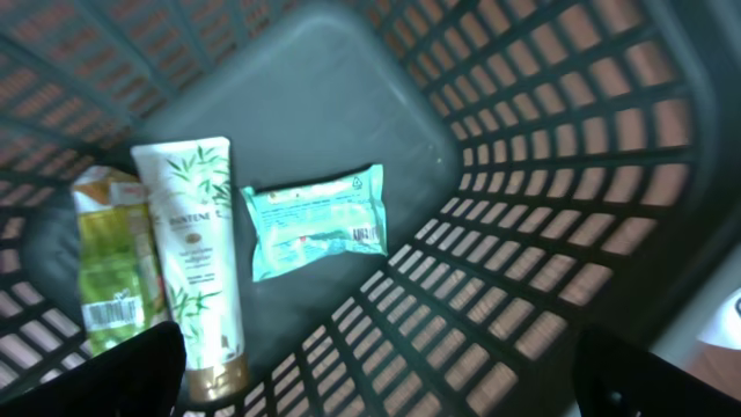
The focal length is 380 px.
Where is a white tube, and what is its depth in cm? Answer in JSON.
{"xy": [183, 167], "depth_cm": 31.2}
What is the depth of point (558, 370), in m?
0.165
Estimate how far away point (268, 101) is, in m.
0.346
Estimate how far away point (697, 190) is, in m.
0.184
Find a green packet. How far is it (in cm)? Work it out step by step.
Location: (317, 220)
Endpoints: (257, 233), (384, 211)
Apparent size = √((384 - 257)² + (233 - 211)²) = 129 px
Physical size ≈ 11.7 cm
Depth = focal length × physical size / apparent size = 380 × 11.7 / 129 = 34.5 cm
